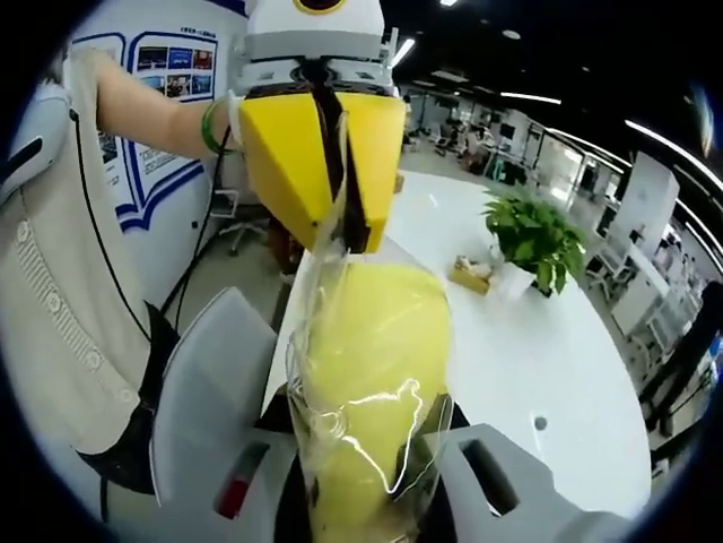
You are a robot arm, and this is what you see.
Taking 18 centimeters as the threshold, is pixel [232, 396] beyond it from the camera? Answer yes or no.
yes
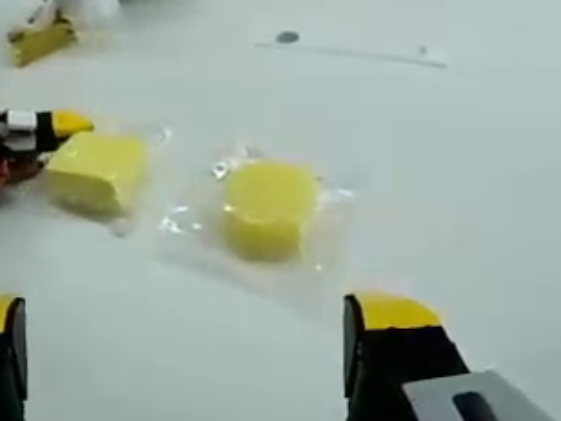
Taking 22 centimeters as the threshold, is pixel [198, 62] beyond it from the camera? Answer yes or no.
yes
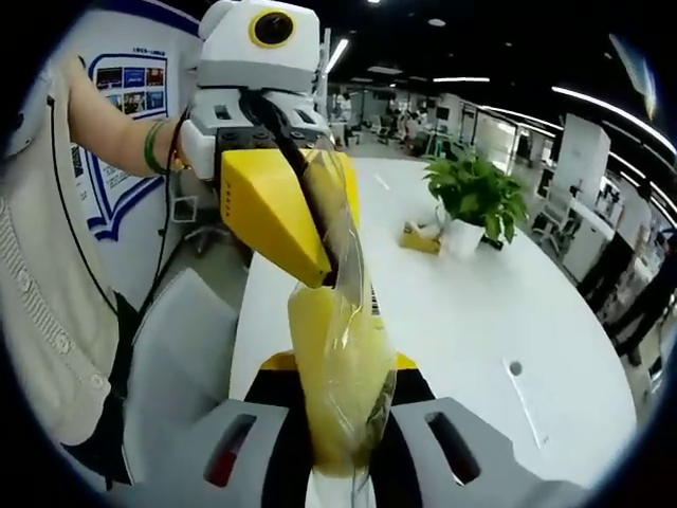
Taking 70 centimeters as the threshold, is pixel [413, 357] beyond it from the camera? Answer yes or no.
no
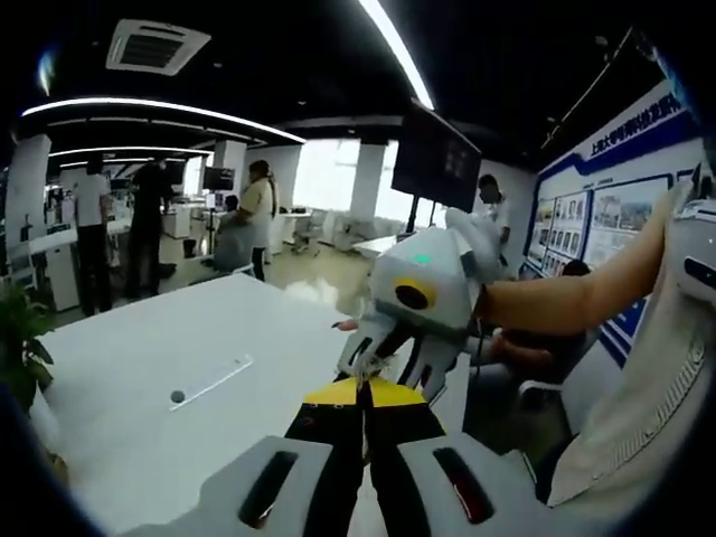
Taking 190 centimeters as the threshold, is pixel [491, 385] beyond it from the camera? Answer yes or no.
no
